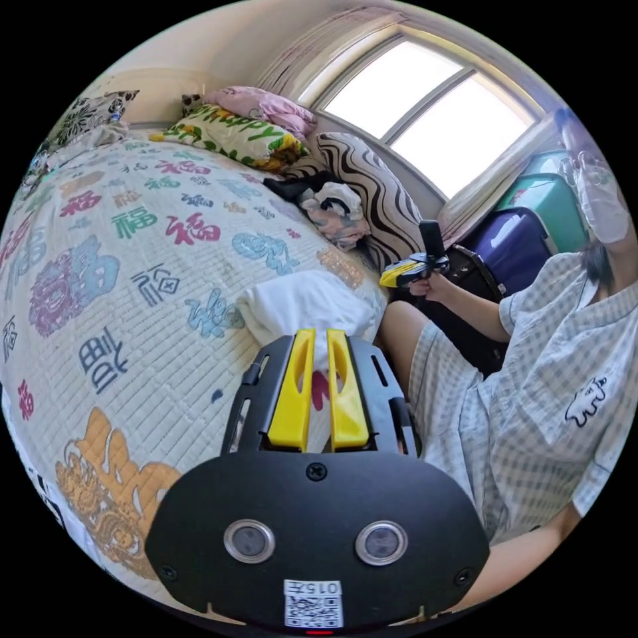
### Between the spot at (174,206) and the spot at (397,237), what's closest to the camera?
the spot at (174,206)

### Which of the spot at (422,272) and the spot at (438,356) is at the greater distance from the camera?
the spot at (438,356)

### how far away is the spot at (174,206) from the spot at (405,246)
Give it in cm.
73.6 centimetres

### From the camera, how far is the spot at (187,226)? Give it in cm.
28.5 centimetres

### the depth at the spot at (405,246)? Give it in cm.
63.0 centimetres

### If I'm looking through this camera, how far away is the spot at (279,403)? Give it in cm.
7.2 centimetres

